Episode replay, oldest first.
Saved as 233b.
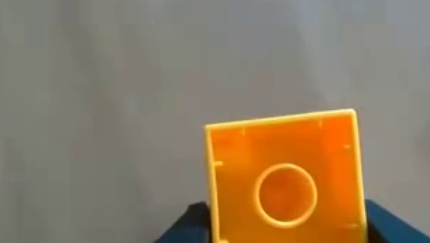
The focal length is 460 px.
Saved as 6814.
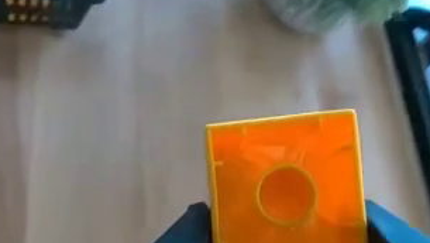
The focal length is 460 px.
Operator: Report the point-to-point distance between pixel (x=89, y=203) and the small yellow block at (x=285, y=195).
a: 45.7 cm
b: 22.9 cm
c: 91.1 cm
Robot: b
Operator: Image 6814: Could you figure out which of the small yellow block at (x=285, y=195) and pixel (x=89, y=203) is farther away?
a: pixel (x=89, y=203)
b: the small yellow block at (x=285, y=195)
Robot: a
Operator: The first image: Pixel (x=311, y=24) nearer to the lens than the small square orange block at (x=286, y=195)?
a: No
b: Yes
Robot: a
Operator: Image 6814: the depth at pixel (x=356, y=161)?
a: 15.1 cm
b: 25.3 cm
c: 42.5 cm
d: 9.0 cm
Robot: d
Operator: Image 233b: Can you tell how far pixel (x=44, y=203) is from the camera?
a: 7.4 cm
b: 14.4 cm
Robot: b
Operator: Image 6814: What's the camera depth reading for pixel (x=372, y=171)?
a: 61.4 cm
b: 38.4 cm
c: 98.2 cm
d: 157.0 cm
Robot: b
